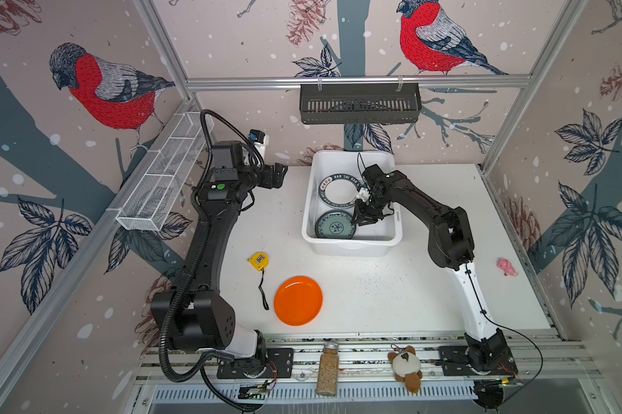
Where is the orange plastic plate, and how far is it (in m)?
(299, 300), 0.846 m
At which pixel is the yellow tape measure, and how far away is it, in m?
(260, 260), 0.925 m
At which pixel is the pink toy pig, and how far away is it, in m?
(505, 265), 0.906 m
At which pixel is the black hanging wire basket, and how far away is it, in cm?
(367, 103), 108.2 cm
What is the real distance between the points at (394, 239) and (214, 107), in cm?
82.7
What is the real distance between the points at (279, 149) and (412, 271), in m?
0.742
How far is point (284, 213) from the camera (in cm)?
108.5
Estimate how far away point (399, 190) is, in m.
0.740
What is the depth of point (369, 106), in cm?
107.0
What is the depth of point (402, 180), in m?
0.772
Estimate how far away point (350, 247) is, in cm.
85.3
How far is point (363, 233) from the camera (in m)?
1.005
